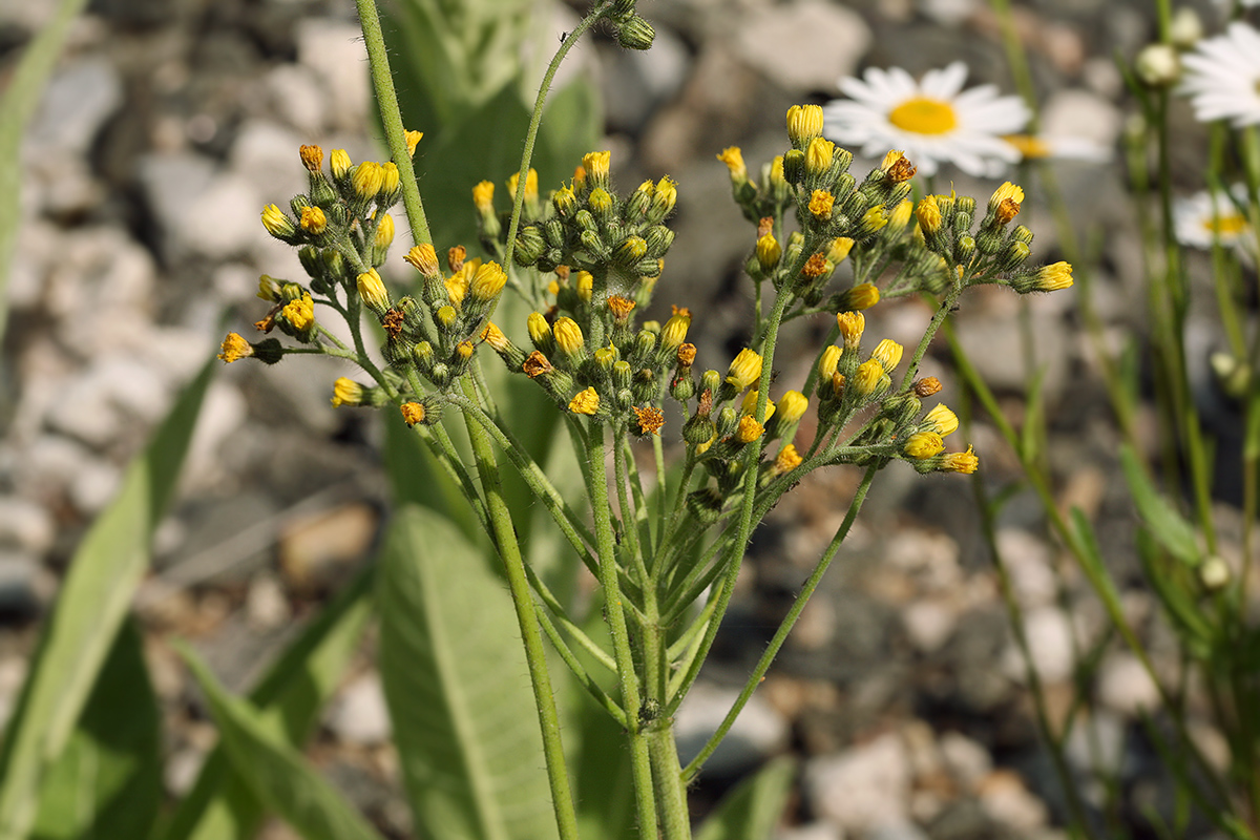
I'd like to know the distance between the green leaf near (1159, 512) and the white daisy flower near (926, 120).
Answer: 103 mm
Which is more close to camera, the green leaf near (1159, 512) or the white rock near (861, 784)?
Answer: the green leaf
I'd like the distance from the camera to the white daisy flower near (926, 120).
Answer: 380 mm
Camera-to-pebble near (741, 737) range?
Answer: 493 mm
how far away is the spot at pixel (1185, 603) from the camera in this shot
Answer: 352 mm
